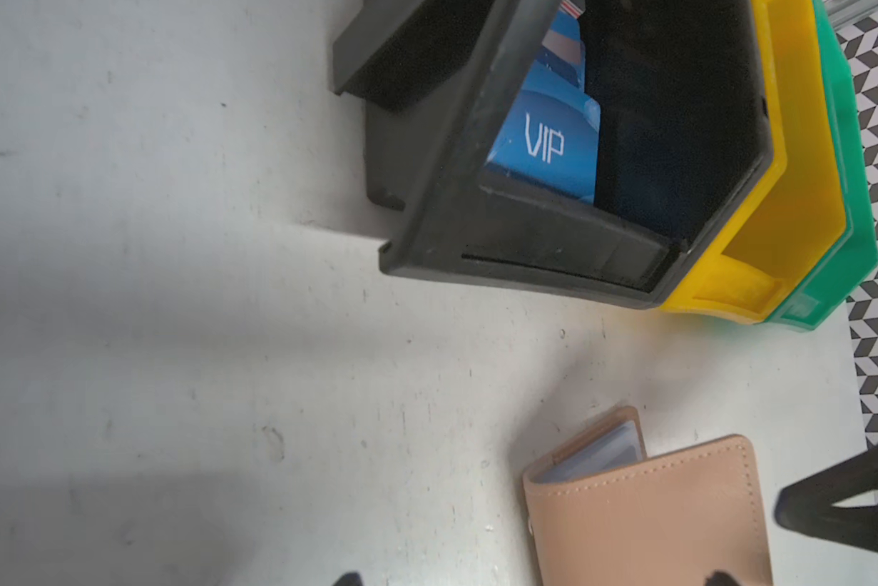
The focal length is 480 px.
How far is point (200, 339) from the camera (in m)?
0.10
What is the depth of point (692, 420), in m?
0.27
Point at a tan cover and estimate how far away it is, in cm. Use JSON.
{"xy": [638, 528], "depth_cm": 15.5}
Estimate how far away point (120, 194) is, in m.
0.10
